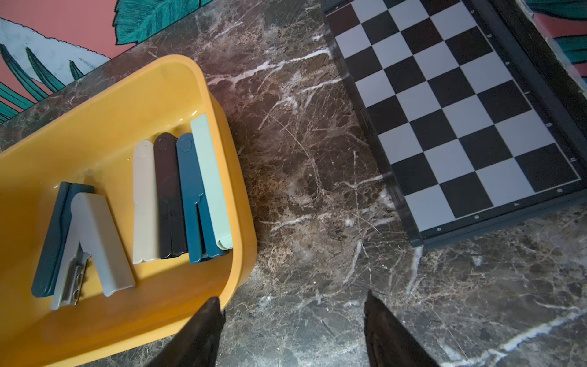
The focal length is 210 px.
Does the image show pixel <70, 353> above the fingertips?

No.

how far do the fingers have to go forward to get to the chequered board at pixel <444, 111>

12.3 cm from the fingertips.

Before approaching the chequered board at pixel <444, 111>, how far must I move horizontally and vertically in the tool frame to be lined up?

Shift 13.0 cm to the right and 6.5 cm up.

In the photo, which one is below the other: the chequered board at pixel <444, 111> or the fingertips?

The fingertips appear below the chequered board at pixel <444, 111> in the photo.

